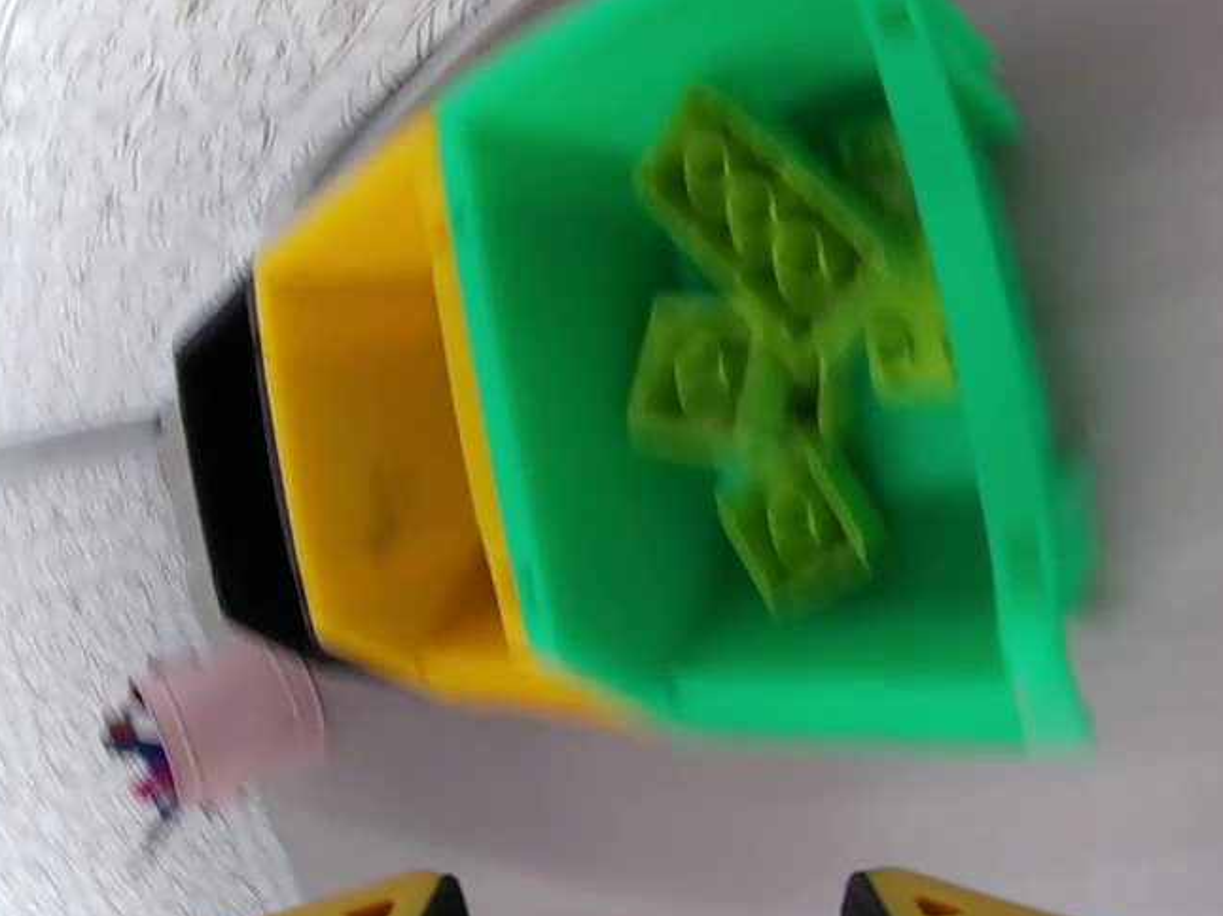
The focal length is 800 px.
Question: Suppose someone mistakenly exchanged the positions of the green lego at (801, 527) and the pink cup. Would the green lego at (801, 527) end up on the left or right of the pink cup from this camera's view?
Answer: left

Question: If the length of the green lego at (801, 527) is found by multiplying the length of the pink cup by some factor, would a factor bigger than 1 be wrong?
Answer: yes

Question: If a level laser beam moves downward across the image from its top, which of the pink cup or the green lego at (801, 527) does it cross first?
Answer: the green lego

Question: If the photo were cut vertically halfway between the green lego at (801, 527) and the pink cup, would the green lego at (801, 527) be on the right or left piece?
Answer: right

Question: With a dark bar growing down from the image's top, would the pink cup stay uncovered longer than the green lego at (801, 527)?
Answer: yes

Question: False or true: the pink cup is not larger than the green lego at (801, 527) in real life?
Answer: false

